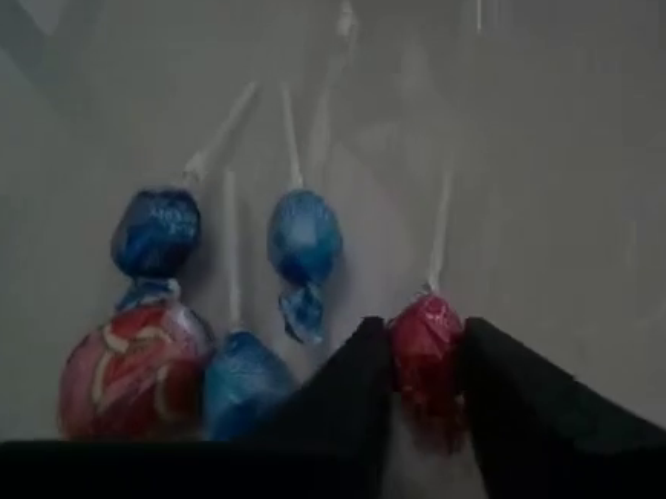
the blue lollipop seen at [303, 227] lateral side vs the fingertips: left
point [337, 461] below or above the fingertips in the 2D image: below
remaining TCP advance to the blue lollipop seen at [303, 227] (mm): 20
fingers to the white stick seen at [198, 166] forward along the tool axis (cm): 6.0
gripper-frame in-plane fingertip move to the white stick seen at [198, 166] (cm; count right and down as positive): -6.9, -2.6
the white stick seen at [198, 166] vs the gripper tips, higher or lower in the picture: higher
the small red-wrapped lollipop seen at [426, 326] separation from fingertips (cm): 0.4
